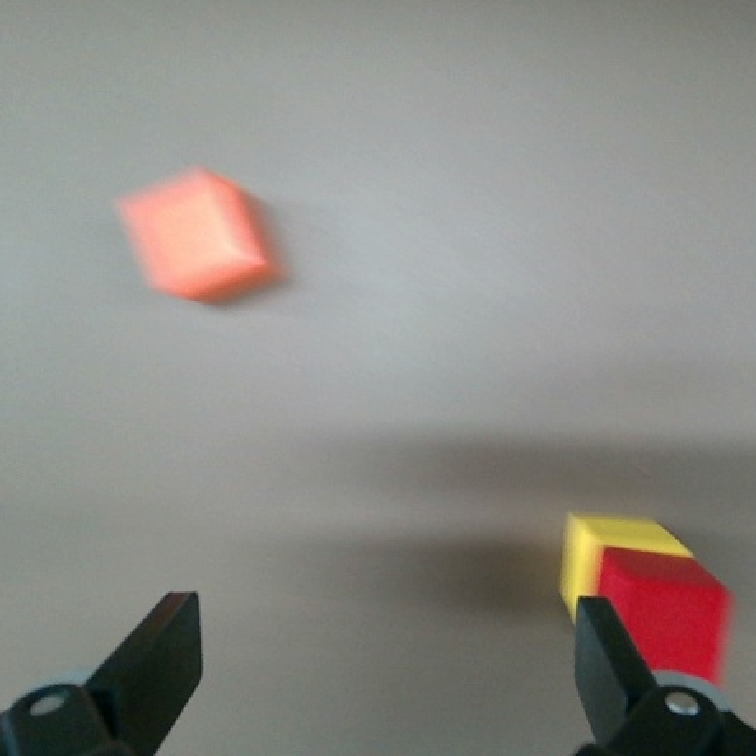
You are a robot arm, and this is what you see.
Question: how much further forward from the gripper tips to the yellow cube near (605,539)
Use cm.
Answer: 16.7

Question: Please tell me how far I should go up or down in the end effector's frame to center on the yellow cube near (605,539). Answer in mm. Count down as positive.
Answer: 43

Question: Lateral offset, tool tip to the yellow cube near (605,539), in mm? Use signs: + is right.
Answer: 102

